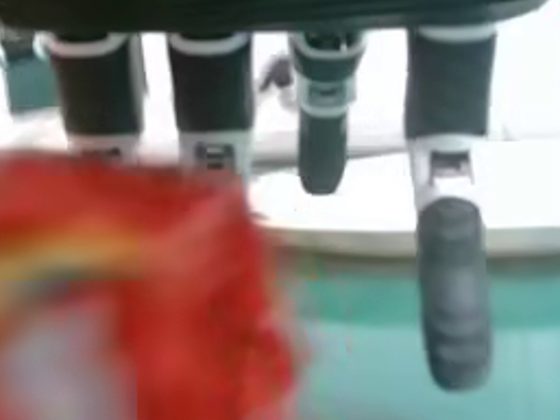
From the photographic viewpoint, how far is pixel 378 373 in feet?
0.583

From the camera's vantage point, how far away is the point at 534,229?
256 millimetres

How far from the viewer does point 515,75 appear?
68.3 centimetres

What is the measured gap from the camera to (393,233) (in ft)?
0.953

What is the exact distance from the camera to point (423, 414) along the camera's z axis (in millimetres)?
152
